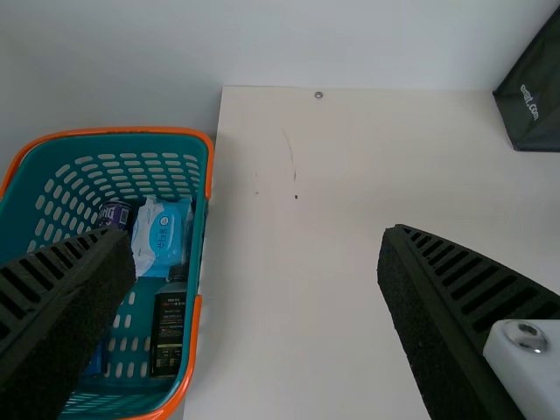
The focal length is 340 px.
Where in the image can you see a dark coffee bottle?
(169, 331)

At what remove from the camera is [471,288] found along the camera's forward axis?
0.274 feet

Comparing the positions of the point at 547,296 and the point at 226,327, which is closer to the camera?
the point at 547,296

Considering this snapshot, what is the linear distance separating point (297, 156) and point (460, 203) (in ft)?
0.834

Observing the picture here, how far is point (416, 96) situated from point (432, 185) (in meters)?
0.181

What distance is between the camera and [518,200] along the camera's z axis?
504 mm

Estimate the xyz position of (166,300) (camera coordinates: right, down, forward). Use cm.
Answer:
(-16.8, 14.2, 50.3)

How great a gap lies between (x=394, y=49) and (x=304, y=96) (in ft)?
0.531

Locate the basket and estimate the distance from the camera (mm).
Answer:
[197,248], 398 mm

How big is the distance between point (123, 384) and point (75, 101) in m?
0.511

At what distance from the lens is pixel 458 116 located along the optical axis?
22.77 inches

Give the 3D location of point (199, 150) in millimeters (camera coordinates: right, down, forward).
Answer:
(-116, -79, 493)

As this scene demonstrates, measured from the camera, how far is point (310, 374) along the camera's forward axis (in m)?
0.397

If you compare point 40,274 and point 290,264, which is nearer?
point 40,274

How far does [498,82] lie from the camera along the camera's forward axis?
0.592 metres

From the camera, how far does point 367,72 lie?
58.1 cm

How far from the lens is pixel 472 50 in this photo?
0.538 meters

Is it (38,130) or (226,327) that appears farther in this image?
(38,130)

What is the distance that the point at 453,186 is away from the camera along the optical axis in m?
0.515
